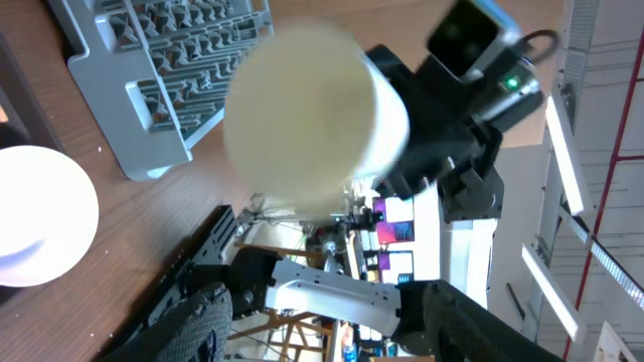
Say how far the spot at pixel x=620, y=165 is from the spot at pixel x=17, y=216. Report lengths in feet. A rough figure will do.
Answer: Around 15 ft
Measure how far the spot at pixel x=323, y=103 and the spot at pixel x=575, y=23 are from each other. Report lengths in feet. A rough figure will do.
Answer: Around 14 ft
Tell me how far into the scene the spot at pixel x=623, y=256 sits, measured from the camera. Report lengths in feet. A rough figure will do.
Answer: Around 13 ft
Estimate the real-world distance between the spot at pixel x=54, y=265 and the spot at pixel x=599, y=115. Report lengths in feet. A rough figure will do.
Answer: Around 15 ft
